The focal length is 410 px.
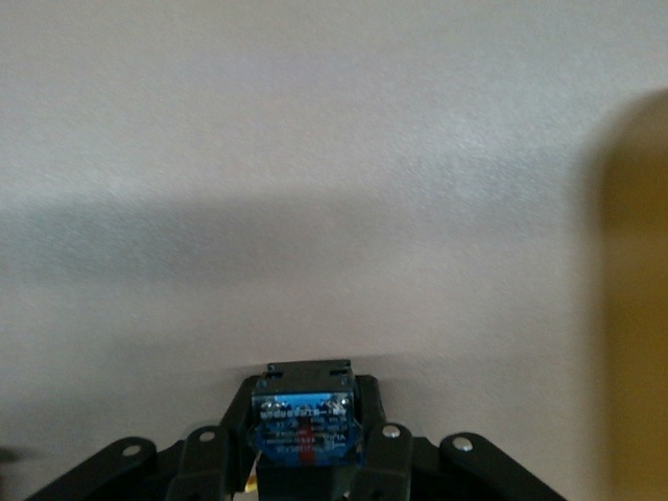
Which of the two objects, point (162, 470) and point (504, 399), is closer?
point (162, 470)

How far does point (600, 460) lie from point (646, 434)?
2.0cm

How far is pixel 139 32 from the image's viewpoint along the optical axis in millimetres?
139

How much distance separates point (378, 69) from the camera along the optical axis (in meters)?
0.142

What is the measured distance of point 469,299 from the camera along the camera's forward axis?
15.1 cm

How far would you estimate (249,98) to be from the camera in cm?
14.2

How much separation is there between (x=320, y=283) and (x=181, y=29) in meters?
0.102

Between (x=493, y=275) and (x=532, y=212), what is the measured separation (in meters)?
0.027

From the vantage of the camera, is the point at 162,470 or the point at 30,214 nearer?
the point at 162,470

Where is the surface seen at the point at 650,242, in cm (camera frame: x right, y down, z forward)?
(11.6, -0.4, 14.7)

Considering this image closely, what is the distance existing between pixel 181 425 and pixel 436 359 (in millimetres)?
102

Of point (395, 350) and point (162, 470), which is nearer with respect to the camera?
point (162, 470)

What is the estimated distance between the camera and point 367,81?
142 millimetres

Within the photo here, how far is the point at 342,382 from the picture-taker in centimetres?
13.6

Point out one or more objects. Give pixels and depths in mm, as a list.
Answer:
- blue-bodied button (302, 420): 125 mm

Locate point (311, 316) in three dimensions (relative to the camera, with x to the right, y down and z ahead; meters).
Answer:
(-0.009, 0.024, 0.151)

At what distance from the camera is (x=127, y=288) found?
14.9 centimetres

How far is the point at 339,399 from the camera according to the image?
12.6 cm
